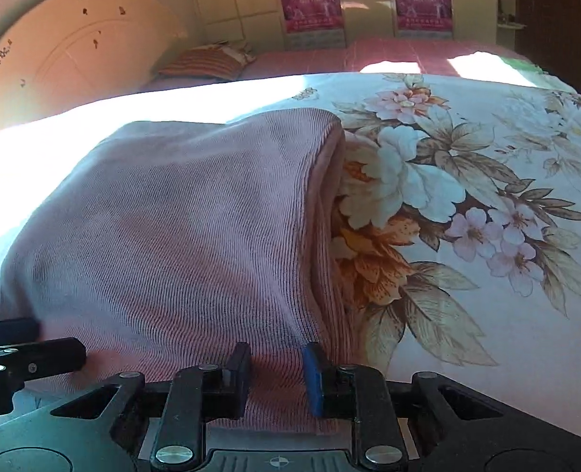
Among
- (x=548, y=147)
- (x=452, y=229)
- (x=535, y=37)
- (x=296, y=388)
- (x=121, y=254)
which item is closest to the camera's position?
(x=296, y=388)

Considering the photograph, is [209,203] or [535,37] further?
[535,37]

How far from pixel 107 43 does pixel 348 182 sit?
156.4 centimetres

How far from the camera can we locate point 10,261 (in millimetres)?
201

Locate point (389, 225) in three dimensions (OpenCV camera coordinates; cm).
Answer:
(6.6, -0.7, 23.2)

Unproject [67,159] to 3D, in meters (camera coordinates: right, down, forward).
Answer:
(-0.310, -0.113, 0.421)

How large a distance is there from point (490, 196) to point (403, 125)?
12.7cm

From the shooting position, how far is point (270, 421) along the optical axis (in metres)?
0.126

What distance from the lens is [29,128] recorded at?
544 millimetres

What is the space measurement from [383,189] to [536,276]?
12.8cm

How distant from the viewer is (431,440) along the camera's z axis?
0.065 m

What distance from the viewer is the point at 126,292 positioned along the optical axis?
0.176 m

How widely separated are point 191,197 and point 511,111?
358 mm

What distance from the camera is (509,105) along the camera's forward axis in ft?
1.142

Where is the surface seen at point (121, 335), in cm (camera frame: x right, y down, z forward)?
(-8.9, 5.1, 16.7)

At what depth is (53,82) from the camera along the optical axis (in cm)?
101.9

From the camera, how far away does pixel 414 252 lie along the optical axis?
0.210 metres

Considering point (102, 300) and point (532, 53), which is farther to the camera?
point (532, 53)

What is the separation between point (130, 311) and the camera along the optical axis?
16.9cm

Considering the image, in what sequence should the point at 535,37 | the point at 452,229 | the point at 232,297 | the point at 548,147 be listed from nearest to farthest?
the point at 232,297 → the point at 452,229 → the point at 548,147 → the point at 535,37

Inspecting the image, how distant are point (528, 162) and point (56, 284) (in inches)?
14.97

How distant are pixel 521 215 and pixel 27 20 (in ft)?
4.779

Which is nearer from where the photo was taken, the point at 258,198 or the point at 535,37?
the point at 258,198
